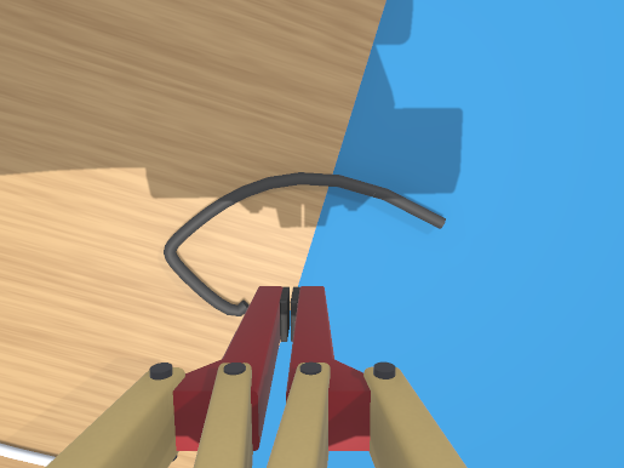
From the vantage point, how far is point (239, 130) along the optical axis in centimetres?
23.8

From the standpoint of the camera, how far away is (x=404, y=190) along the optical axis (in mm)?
248

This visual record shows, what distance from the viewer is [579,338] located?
0.266 meters

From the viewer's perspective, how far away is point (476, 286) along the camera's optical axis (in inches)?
10.19

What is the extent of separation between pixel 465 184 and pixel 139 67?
0.169 metres

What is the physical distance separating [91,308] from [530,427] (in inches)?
9.66

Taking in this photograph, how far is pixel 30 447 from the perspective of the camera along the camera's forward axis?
27.2 cm

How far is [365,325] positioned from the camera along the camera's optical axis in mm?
262

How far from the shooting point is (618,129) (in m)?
0.243

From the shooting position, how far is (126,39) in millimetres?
229

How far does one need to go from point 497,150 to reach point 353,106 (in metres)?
0.076

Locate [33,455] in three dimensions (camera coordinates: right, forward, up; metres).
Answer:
(-0.147, 0.268, -0.117)

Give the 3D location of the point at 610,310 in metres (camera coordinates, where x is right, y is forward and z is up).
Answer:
(0.160, 0.263, -0.041)

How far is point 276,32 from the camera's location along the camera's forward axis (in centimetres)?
22.9

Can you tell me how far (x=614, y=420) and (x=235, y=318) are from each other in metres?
0.218

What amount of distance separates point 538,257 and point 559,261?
1.1cm

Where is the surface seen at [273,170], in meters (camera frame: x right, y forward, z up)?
(-0.019, 0.243, 0.032)
